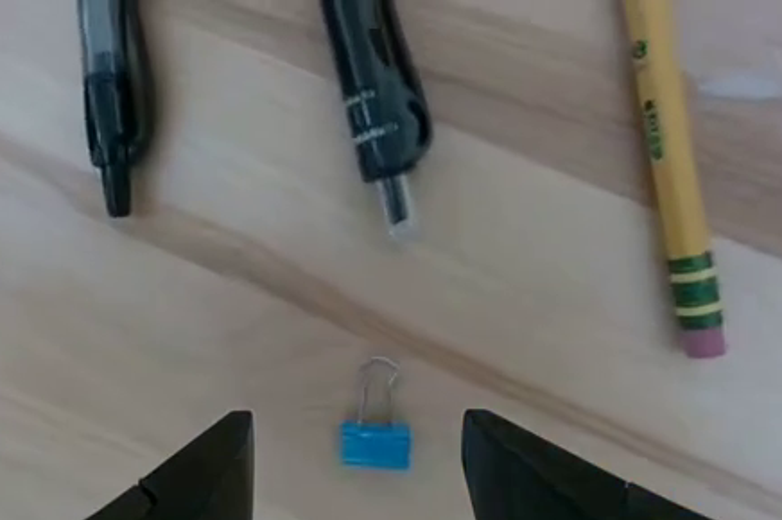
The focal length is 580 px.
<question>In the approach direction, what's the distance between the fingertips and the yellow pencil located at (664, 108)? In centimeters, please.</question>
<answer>1.8</answer>
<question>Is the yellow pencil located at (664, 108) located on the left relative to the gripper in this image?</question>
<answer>No.</answer>
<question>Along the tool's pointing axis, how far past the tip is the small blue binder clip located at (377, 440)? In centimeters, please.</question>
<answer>1.4</answer>
